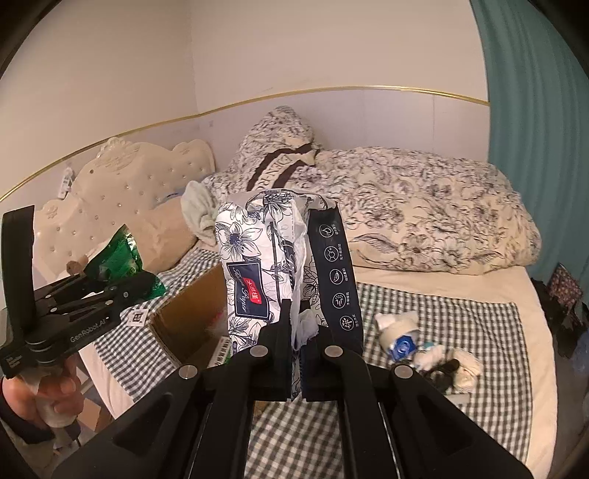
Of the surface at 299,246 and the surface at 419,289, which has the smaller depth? The surface at 299,246
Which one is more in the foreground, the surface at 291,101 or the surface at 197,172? The surface at 291,101
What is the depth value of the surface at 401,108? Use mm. 939 mm
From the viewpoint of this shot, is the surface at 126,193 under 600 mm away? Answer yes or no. No
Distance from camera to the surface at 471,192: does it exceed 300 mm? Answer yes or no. Yes
